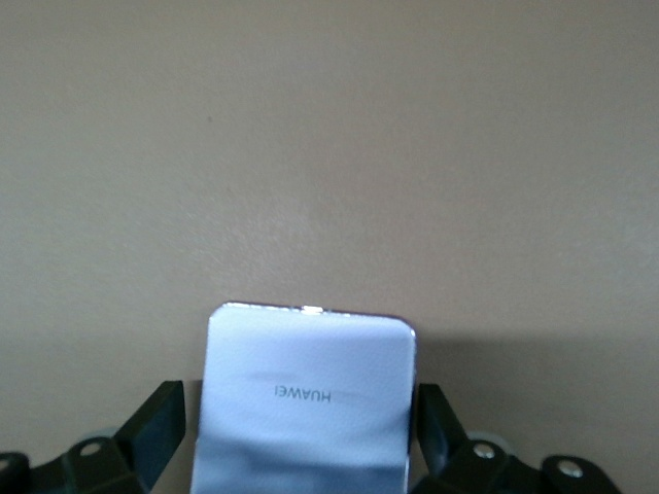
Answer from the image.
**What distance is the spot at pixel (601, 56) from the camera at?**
16.3 centimeters.

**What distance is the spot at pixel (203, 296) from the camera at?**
16.1 centimeters.

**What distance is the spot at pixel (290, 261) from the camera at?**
16.1 centimeters.

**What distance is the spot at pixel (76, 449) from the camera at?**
10.5 centimeters.

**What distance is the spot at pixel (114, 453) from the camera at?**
10.4 centimeters.

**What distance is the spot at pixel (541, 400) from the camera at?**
14.7 centimeters.

